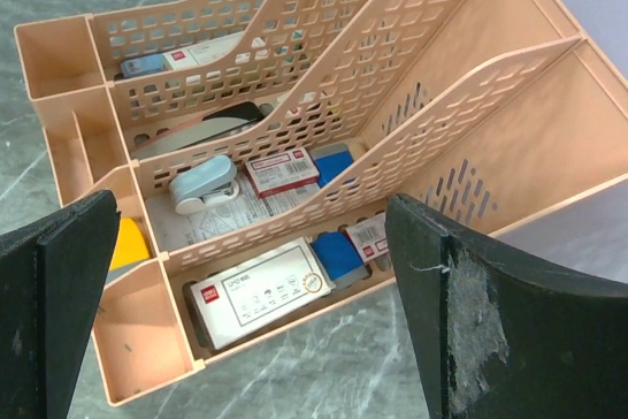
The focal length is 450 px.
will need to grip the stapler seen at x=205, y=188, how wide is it 6.1 cm
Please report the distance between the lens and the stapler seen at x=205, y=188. 41.0 cm
